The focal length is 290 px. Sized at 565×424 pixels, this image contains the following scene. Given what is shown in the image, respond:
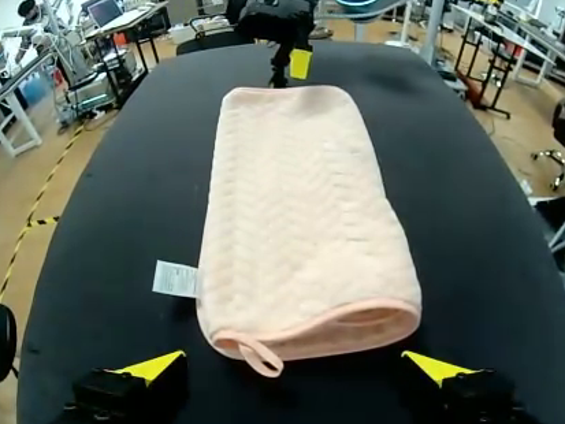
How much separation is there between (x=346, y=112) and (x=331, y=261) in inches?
8.56

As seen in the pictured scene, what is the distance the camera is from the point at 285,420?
181 millimetres

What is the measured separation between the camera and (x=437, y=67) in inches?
76.06

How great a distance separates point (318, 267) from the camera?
0.217m

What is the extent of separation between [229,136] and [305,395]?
0.939 feet

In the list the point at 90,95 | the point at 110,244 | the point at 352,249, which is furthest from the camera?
the point at 90,95

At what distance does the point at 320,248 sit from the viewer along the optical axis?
0.229 m

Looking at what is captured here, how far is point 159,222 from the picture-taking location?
0.306 meters

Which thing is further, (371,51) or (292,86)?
(371,51)

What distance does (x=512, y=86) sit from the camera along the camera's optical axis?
2114mm

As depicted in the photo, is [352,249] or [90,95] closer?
[352,249]

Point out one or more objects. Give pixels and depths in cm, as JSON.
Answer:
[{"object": "towel", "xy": [305, 209], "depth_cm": 25.9}, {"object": "tag", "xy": [174, 279], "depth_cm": 23.7}]

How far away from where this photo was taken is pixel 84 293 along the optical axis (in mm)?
254

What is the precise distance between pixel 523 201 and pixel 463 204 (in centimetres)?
12.1

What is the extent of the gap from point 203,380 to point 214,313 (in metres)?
0.063

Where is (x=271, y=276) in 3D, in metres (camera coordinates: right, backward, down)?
(-0.009, -0.221, 0.050)

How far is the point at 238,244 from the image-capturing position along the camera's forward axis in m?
0.245

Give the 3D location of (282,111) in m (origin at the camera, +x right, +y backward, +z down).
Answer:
(0.000, -0.361, -0.131)
